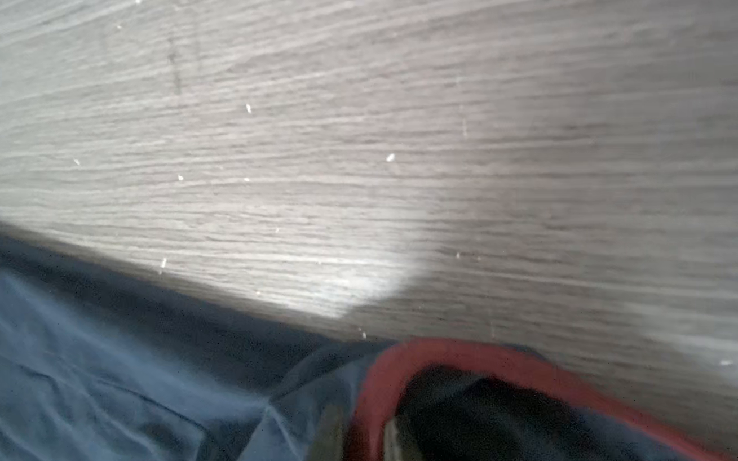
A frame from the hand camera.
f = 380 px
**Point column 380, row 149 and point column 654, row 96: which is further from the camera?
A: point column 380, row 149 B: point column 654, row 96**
A

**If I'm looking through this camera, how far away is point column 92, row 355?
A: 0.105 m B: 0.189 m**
B

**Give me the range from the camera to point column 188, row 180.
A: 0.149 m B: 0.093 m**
A

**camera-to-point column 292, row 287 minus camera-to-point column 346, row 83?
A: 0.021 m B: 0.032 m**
B

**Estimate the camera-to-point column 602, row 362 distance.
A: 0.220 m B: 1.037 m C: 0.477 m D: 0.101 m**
D

